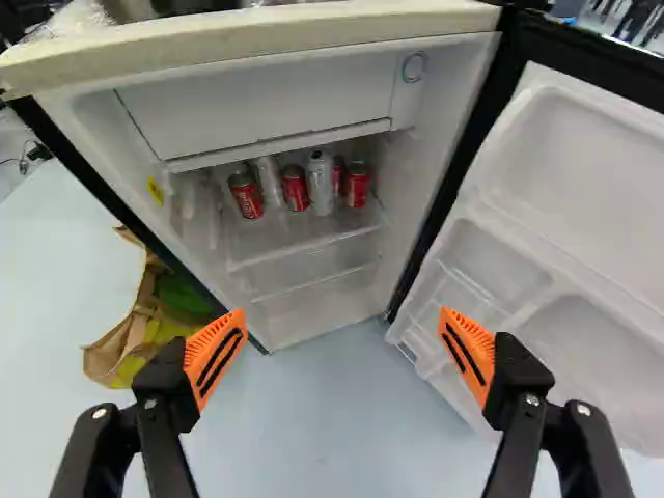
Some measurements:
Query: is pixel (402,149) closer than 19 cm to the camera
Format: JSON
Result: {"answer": false}
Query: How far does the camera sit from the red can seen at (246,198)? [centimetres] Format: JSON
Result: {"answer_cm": 55.1}
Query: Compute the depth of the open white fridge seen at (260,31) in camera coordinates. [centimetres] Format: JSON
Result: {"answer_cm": 18.2}
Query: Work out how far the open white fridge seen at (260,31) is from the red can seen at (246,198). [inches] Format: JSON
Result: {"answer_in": 15.8}
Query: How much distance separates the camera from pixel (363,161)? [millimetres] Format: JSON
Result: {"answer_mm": 574}
